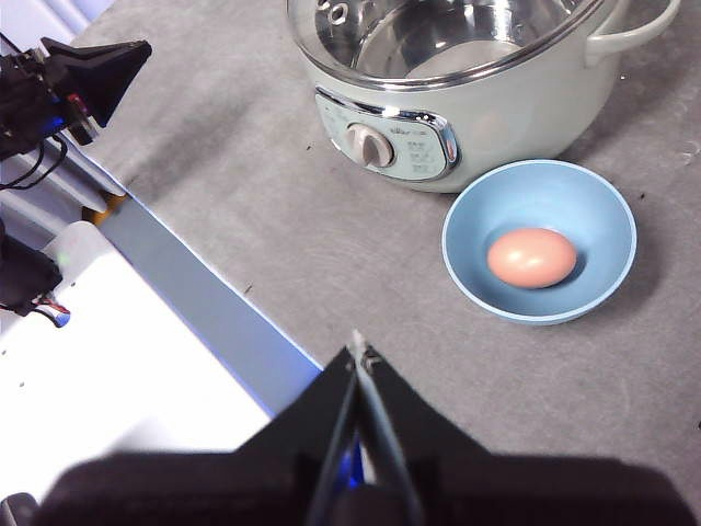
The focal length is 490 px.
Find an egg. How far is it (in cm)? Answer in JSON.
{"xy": [529, 258], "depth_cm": 34.1}
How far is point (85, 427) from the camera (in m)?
0.434
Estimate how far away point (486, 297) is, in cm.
35.3
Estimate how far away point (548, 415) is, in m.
0.328
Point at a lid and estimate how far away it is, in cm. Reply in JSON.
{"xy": [380, 44], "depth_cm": 44.5}
